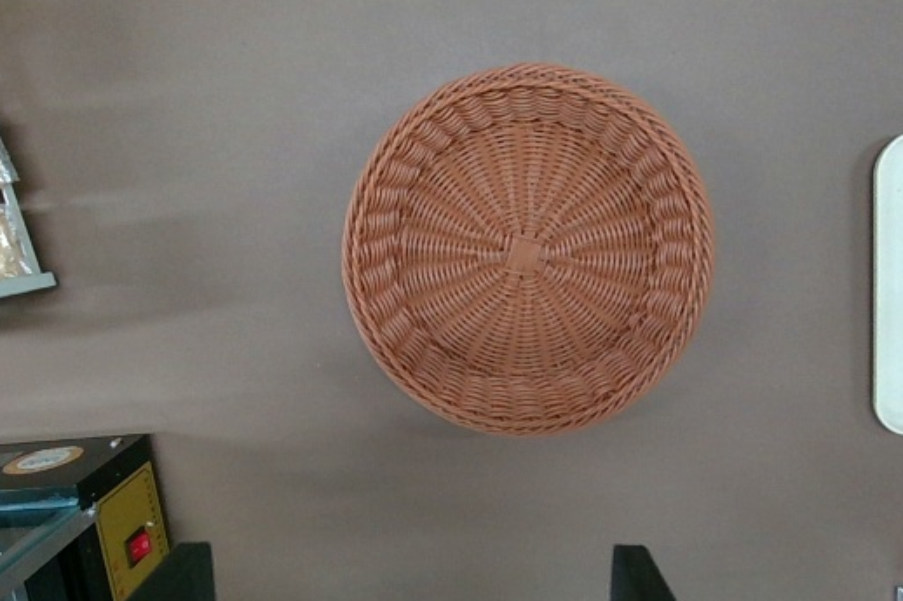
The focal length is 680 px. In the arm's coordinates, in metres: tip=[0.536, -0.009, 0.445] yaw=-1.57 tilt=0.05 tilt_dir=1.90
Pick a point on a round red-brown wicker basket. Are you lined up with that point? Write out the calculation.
Round red-brown wicker basket: at (527, 249)
Spot straight below the gripper: (474, 308)
Error right in the image ≈ 0.045 m
Error up in the image ≈ 0.050 m
Image right, in the arm's axes = (cos(yaw), sin(yaw)) = (cos(-1.57), sin(-1.57)) = (0.001, -1.000)
Image up, in the arm's axes = (-sin(yaw), cos(yaw)) = (1.000, 0.001)
Move = error right * image right + error up * image up = 0.045 * (0.001, -1.000) + 0.050 * (1.000, 0.001) = (0.050, -0.045) m
Goal = tip + move = (0.536, -0.009) + (0.050, -0.045) = (0.586, -0.054) m
Distance to move = sqrt(0.050^2 + (-0.045)^2) = 0.067 m
Lined up (within 0.02 m)? 0.067 >= 0.02, so no
